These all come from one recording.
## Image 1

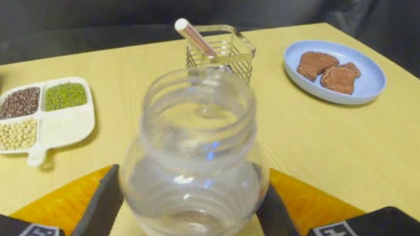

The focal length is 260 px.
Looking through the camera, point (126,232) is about 22.8 cm away.
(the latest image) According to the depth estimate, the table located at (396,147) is 35.2 cm from the camera.
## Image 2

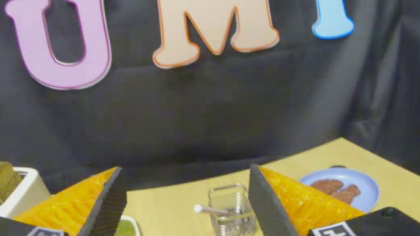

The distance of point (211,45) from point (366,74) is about 64.2 cm.
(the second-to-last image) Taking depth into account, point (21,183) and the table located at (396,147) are 52.4 cm apart.
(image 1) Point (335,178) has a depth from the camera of 30.3 cm.
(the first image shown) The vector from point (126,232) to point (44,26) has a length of 51.3 cm.
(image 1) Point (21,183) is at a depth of 23.5 cm.
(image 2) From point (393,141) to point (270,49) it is 82.4 cm.
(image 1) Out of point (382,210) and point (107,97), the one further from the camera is point (107,97).
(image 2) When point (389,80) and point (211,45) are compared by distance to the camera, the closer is point (211,45).
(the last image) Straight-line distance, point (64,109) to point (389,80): 116.3 cm.
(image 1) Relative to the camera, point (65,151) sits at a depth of 28.1 cm.
